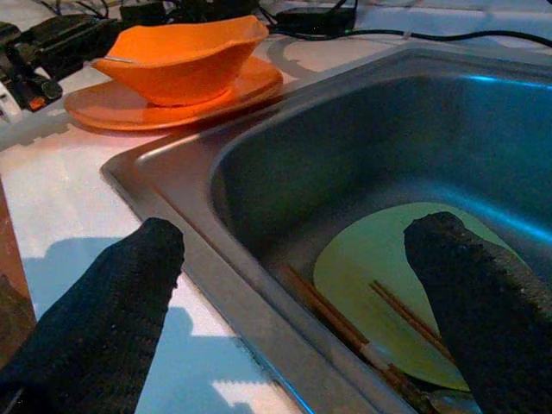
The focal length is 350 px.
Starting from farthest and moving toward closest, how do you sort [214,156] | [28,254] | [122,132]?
1. [122,132]
2. [214,156]
3. [28,254]

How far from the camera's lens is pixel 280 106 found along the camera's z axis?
353 mm

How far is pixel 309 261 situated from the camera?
391mm

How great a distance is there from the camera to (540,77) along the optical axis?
35.3cm

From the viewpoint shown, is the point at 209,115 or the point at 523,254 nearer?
the point at 209,115

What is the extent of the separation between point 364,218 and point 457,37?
27.9cm

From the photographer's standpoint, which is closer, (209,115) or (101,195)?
(101,195)

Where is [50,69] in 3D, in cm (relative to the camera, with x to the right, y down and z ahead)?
(-19.1, -11.3, 28.9)

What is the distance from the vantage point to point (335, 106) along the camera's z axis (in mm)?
378

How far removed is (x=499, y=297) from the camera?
66 mm

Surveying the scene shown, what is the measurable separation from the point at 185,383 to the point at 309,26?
59.4 centimetres

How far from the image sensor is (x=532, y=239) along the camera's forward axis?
1.260ft

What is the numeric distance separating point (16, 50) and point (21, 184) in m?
0.104

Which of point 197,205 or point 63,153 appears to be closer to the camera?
point 197,205

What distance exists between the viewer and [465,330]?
76mm

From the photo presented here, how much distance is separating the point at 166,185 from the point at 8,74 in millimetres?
163

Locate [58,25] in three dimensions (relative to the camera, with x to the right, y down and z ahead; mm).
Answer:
(-191, -156, 300)

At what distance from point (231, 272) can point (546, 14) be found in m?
0.469

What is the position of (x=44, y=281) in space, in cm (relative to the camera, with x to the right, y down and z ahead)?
(-12.2, 4.2, 18.1)

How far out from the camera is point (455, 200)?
1.431 ft

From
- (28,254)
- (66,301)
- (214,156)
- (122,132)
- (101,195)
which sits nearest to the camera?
(66,301)

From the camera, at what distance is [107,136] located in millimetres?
325

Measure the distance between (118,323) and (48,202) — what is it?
22.2 cm
